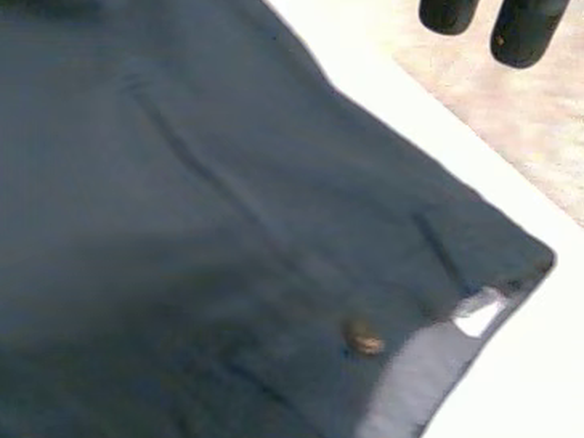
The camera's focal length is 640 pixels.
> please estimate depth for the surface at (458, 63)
72.1 centimeters
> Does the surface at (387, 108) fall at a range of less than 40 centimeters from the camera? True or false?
false
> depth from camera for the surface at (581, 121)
65.9 centimeters
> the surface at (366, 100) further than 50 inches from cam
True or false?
false
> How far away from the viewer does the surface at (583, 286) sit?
61.5 centimeters
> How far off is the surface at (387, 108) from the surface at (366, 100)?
2.5 centimeters
